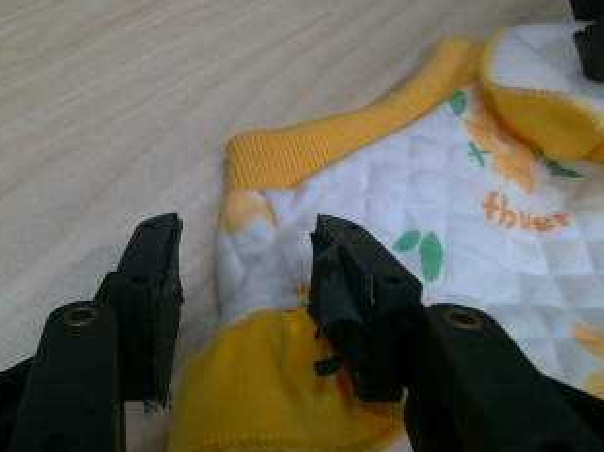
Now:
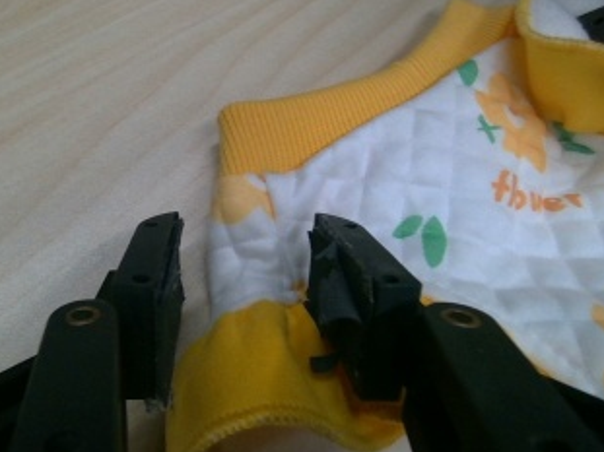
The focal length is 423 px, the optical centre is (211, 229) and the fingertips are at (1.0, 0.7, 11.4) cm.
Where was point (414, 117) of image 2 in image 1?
[408, 142]
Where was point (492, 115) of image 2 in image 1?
[481, 141]
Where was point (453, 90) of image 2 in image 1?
[444, 118]
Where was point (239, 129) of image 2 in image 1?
[244, 154]
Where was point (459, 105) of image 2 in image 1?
[449, 132]
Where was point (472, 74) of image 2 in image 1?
[462, 104]
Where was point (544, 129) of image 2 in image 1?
[532, 154]
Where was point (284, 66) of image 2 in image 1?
[295, 102]
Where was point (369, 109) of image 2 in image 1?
[366, 135]
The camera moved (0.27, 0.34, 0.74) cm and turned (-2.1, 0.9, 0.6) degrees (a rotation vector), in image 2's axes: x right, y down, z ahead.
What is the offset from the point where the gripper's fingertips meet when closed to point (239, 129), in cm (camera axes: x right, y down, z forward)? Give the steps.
Match in image 1: (244, 154)
Lens distortion: small
With the camera's turn undone = (244, 154) rotated by (2.1, -0.9, -0.6) degrees = (237, 138)
Parallax in y = 138 - 129 = 9 px, too small to triangulate
Depth by eye ≈ 11.3 cm
Right of the camera = (x - centre x) · depth / focal length = (239 - 211) · 11.3 / 423 = 0.7 cm
Down from the camera = (y - centre y) · depth / focal length = (129 - 229) · 11.3 / 423 = -2.7 cm
From the fingertips = (right, down, depth) - fingertips = (0.7, -2.7, 11.3) - (1.0, 0.7, 11.4) = (-0.3, -3.4, -0.1) cm
If I closed now, would that point be between the fingertips? no
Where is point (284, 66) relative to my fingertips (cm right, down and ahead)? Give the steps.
Match in image 1: (295, 102)
Lens distortion: small
With the camera's turn undone = (295, 102) rotated by (2.1, -0.9, -0.6) degrees = (288, 84)
Parallax in y = 84 - 66 = 18 px
Pixels from centre = 84 - 229 = -145 px
Depth = (focal length · move down - pixels from centre · move ahead) / parallax = (423 · 0.34 - (-145) · 0.74) / 18 = (143.82 - (-107.3)) / 18 = 251.12 / 18 = 14.0 cm
Right of the camera = (x - centre x) · depth / focal length = (284 - 211) · 14.0 / 423 = 2.4 cm
Down from the camera = (y - centre y) · depth / focal length = (66 - 229) · 14.0 / 423 = -5.4 cm
From the fingertips = (right, down, depth) - fingertips = (2.4, -5.4, 14.0) - (1.0, 0.7, 11.4) = (1.4, -6.1, 2.6) cm
If I closed now, would that point be between the fingertips? no
